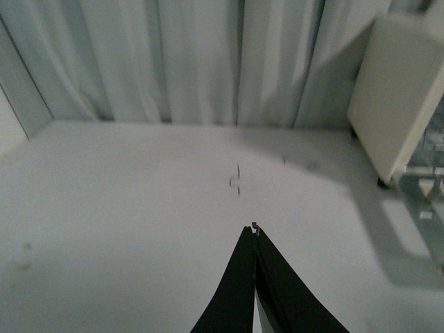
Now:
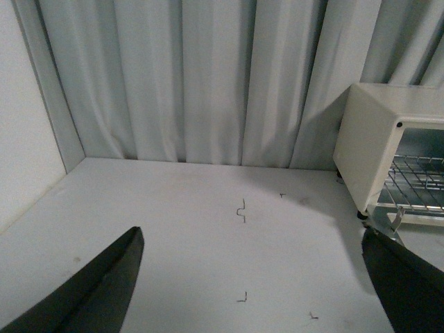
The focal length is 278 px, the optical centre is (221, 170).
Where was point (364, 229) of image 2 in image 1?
[388, 202]
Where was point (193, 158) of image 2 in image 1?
[179, 117]
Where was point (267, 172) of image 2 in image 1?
[267, 133]
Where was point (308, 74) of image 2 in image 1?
[321, 3]
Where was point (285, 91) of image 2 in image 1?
[290, 28]
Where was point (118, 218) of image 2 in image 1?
[86, 193]
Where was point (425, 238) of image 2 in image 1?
out of view
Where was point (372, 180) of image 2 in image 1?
[404, 140]
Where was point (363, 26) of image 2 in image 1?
out of view
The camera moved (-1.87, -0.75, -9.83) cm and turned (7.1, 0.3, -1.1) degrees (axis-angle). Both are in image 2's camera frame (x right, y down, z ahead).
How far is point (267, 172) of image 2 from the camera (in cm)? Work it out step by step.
Same point in image 1: (267, 133)
Lens distortion: small
With the camera's turn undone = (267, 133) rotated by (-7.1, -0.3, 1.1) degrees = (265, 169)
Shift in y = 169 - 172 = -3 px, too small to triangulate
Estimated depth ≈ 64.1 cm
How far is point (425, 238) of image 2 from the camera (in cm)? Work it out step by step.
Same point in image 1: out of view, so can't triangulate
Estimated depth ≈ 45.1 cm
